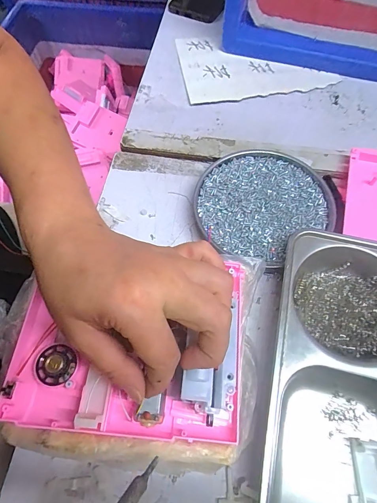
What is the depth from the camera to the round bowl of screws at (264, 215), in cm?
31.9
